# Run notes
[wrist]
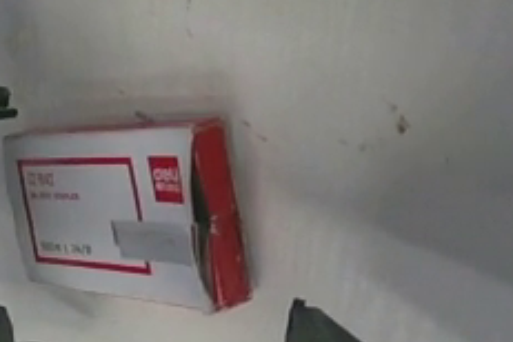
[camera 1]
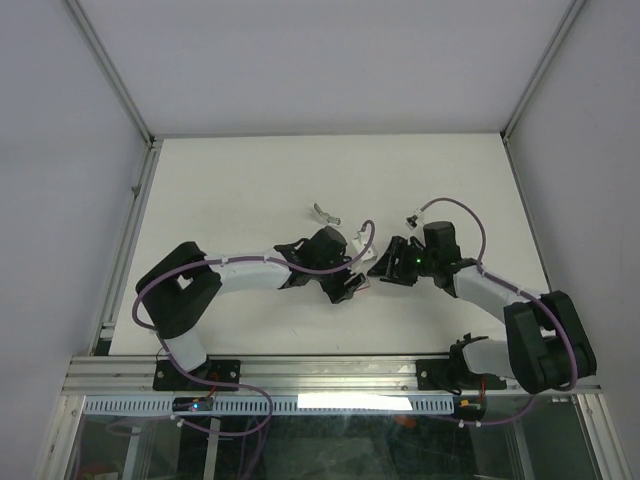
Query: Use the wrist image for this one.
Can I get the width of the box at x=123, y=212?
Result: About 40 millimetres.
